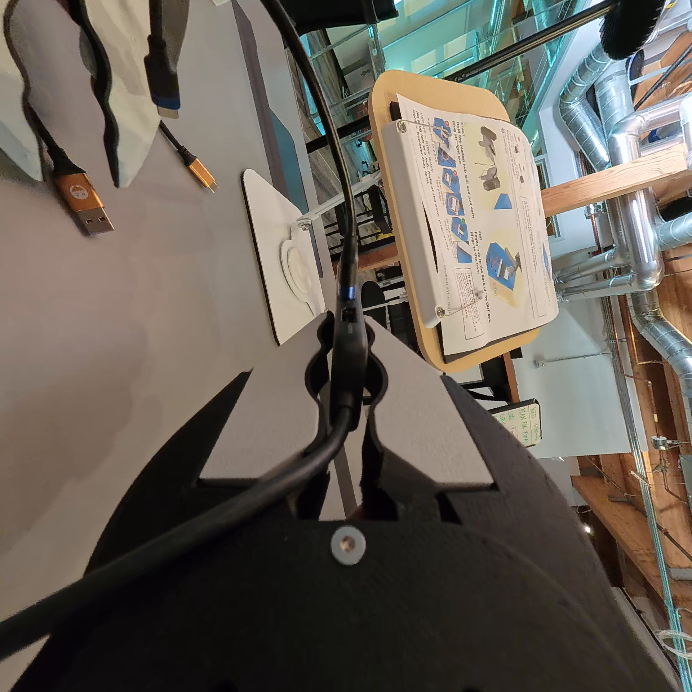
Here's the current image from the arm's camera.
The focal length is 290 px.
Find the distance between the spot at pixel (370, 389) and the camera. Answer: about 0.11 metres
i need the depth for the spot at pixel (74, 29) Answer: about 0.18 metres
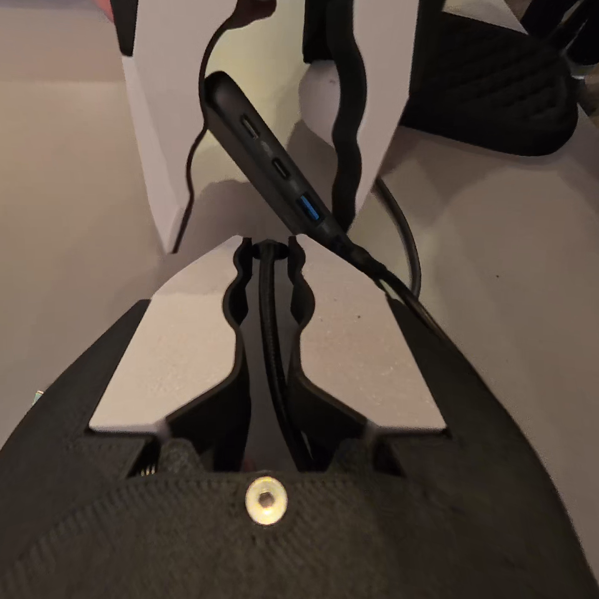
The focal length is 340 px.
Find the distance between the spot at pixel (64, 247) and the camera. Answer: about 0.17 metres
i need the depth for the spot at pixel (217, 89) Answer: about 0.10 metres
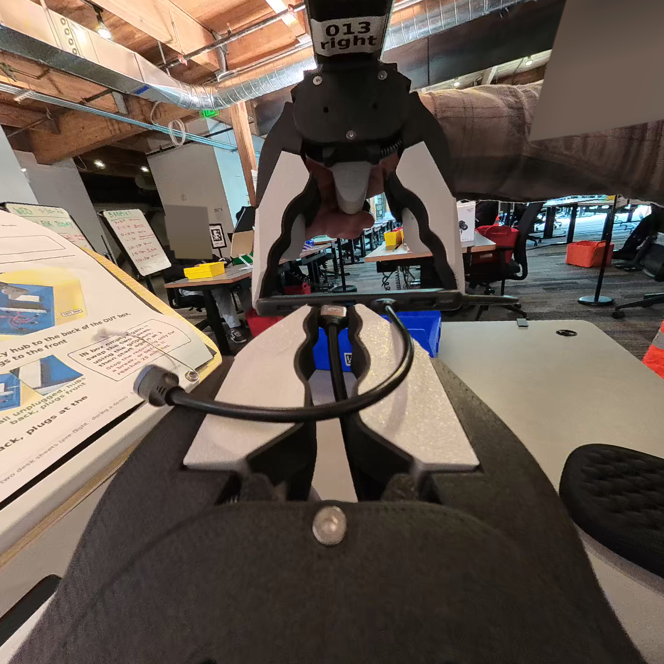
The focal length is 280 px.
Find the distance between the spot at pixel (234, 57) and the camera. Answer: about 3.69 metres
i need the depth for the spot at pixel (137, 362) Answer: about 0.24 metres
